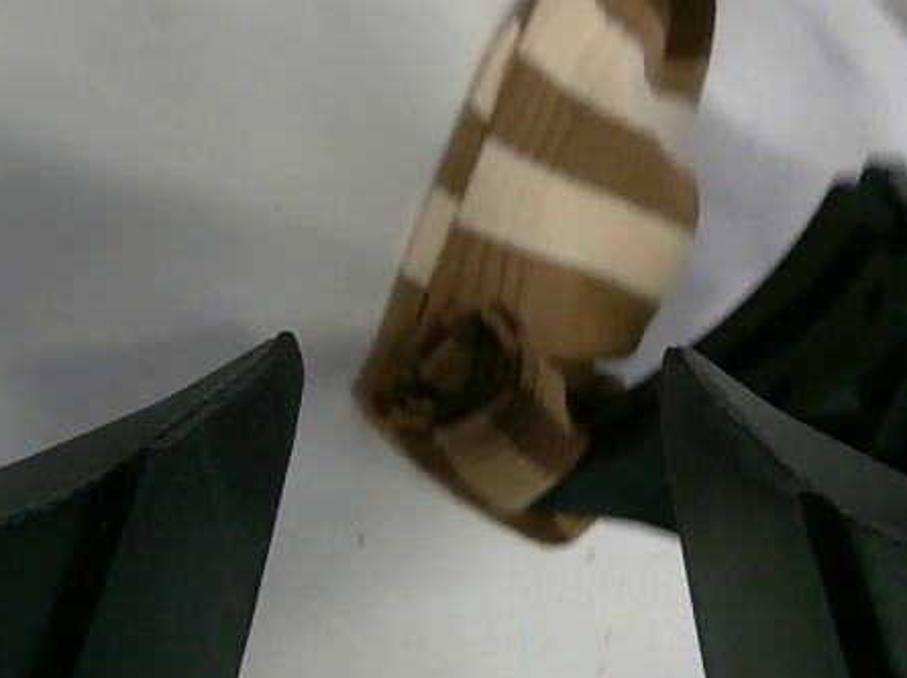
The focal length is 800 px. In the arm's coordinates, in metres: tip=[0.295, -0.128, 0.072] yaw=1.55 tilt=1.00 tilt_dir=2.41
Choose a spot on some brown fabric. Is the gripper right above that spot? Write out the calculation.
Brown fabric: at (551, 239)
Spot straight below the gripper: (300, 301)
Offset right in the picture: about 0.070 m
Offset up in the picture: about 0.010 m
Picture right, in the arm's axes = (cos(yaw), sin(yaw)) = (cos(1.55), sin(1.55)) = (0.021, 1.000)
Picture up, in the arm's axes = (-sin(yaw), cos(yaw)) = (-1.000, 0.021)
Move = offset right * picture right + offset up * picture up = 0.070 * (0.021, 1.000) + 0.010 * (-1.000, 0.021) = (-0.009, 0.070) m
Target = tip + move = (0.295, -0.128) + (-0.009, 0.070) = (0.286, -0.058) m
Length of the move = sqrt((-0.009)^2 + 0.070^2) = 0.071 m
Lined up (within 0.02 m)? 0.071 >= 0.02, so no
